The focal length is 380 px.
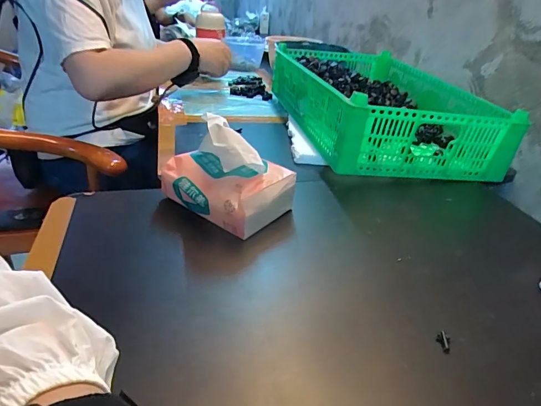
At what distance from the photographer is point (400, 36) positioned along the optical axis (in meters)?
0.952

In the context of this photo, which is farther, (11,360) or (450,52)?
(450,52)

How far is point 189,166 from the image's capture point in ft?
1.464

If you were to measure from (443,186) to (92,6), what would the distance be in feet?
2.307

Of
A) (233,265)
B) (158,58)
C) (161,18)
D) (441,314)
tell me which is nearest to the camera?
(441,314)

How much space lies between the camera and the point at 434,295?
35.8cm

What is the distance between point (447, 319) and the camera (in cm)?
33.1

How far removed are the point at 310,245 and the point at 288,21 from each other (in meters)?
1.701

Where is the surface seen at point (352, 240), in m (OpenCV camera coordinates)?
(0.093, 0.042, 0.431)

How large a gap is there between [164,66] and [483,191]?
63.4 centimetres

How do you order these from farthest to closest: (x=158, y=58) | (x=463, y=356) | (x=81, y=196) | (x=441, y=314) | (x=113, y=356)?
(x=158, y=58)
(x=81, y=196)
(x=441, y=314)
(x=463, y=356)
(x=113, y=356)

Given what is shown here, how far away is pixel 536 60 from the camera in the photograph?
0.602 meters

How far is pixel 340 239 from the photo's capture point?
0.431m

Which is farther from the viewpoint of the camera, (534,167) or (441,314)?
(534,167)

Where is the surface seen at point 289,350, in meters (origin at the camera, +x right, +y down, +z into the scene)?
(0.015, 0.115, 0.296)

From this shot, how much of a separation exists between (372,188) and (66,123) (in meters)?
0.704

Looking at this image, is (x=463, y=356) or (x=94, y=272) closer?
(x=463, y=356)

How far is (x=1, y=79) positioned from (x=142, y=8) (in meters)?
1.770

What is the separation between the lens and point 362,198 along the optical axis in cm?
51.5

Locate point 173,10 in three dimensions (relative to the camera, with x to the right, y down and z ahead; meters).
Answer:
(-0.479, -0.951, 1.877)

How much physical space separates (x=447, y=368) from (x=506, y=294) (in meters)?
0.127

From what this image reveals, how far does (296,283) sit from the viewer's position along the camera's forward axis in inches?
14.30

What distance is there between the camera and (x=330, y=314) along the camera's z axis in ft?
1.087
